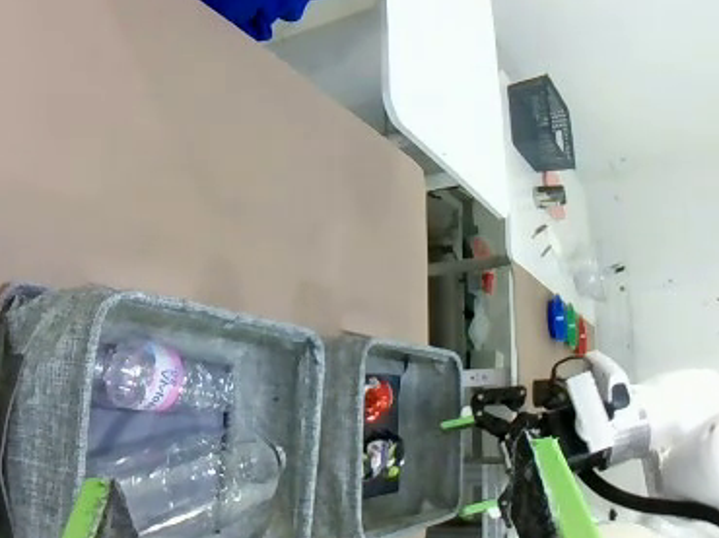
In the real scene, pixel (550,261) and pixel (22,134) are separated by 195 cm, point to point.
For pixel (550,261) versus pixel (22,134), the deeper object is pixel (550,261).
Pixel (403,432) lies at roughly 95 cm from the camera.
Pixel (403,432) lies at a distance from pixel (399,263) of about 25 cm.
